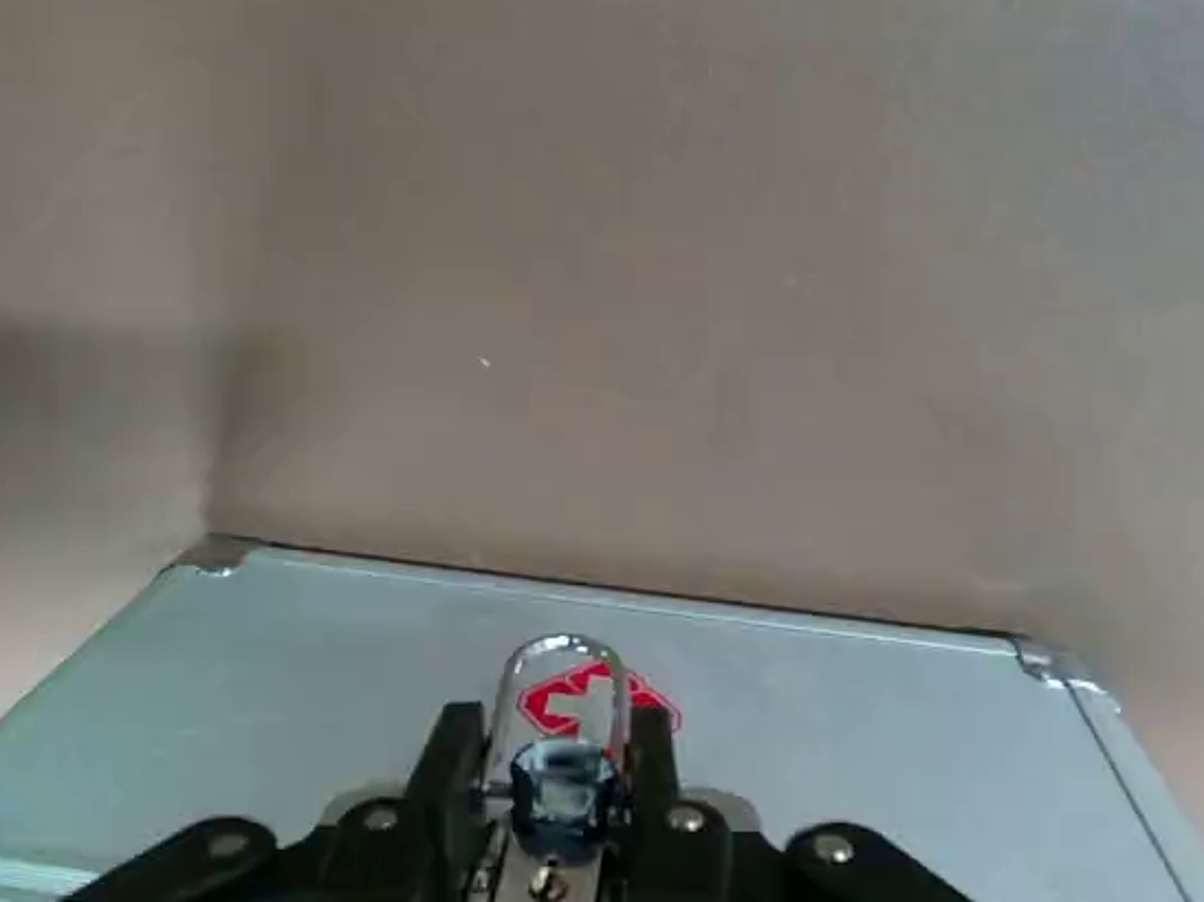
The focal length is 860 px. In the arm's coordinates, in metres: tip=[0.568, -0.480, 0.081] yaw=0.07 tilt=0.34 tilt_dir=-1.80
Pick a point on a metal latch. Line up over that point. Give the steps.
Metal latch: at (562, 782)
Spot straight below the gripper: (559, 750)
Offset right in the image ≈ 0.004 m
Offset up in the image ≈ 0.013 m, after correcting for the viewing angle (in raw pixels, the point is below the landing spot)
Image right, in the arm's axes = (cos(yaw), sin(yaw)) = (cos(0.07), sin(0.07)) = (0.998, 0.070)
Image up, in the arm's axes = (-sin(yaw), cos(yaw)) = (-0.070, 0.998)
Move = offset right × image right + offset up × image up = 0.004 × (0.998, 0.070) + 0.013 × (-0.070, 0.998) = (0.003, 0.013) m
Goal = tip + move = (0.568, -0.480) + (0.003, 0.013) = (0.571, -0.467) m
Distance to move = √(0.003² + 0.013²) = 0.013 m
Lined up already (within 0.02 m)? 0.013 < 0.02, so yes
